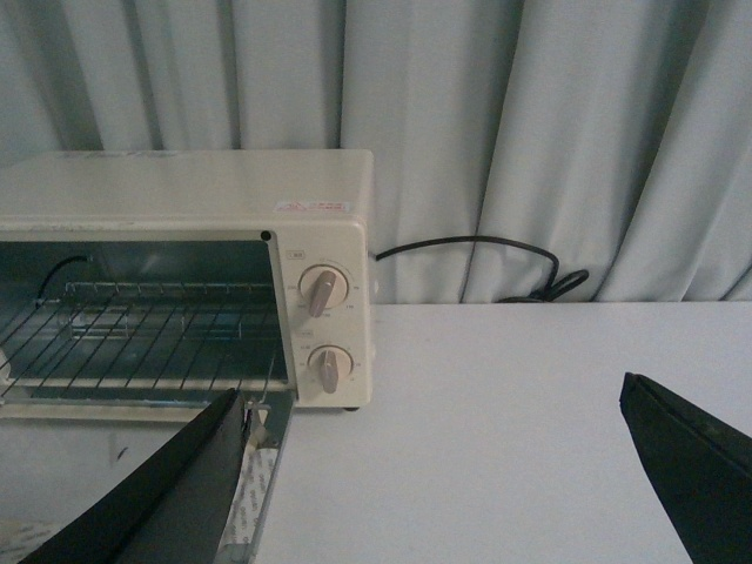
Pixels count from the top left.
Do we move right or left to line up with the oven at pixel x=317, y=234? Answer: left
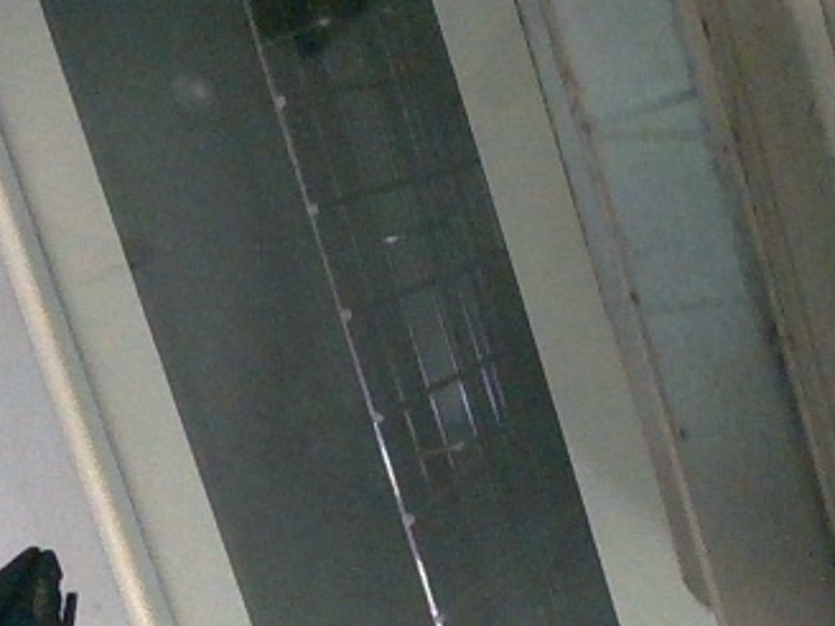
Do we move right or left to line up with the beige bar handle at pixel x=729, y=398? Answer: right
